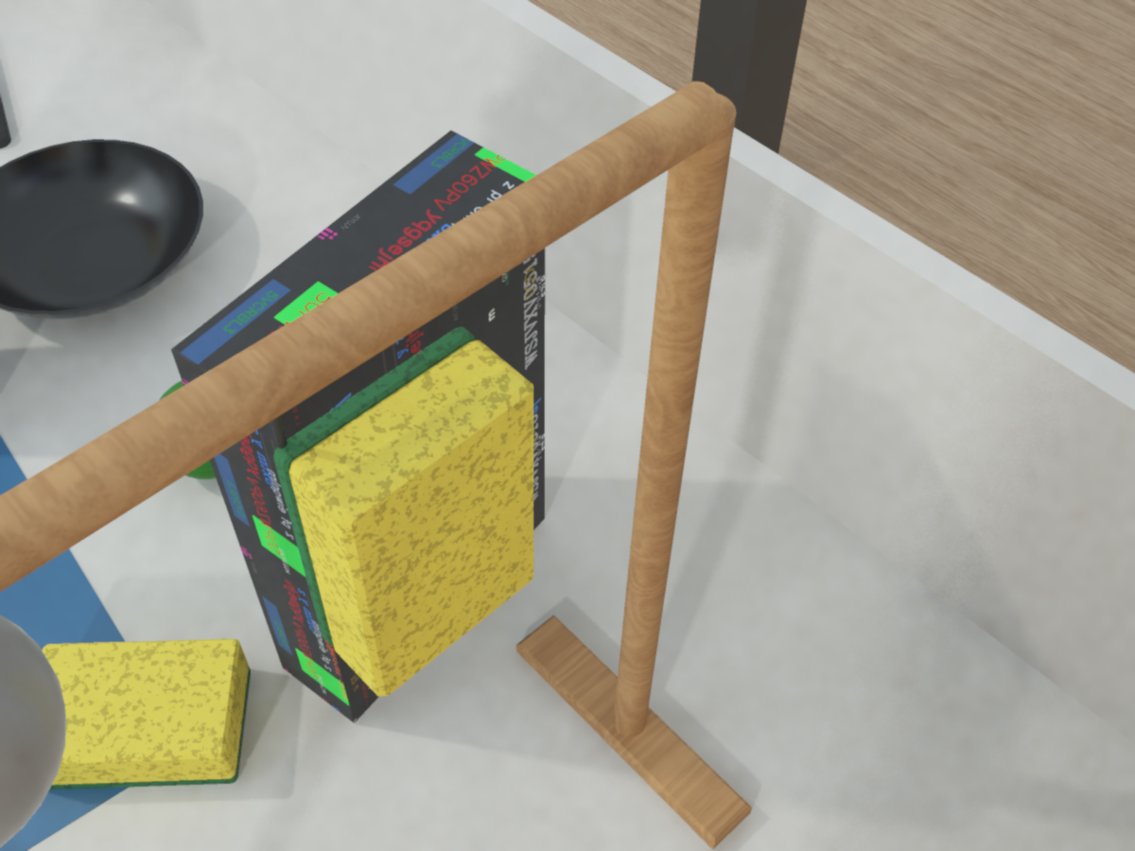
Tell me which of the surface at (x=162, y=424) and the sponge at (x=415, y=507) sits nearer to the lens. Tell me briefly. I'd say the surface at (x=162, y=424).
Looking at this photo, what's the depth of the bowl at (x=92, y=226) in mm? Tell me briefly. Roughly 968 mm.
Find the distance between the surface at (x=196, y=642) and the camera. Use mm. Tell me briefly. About 717 mm.
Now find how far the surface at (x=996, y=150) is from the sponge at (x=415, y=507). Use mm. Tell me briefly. The distance is about 1893 mm.
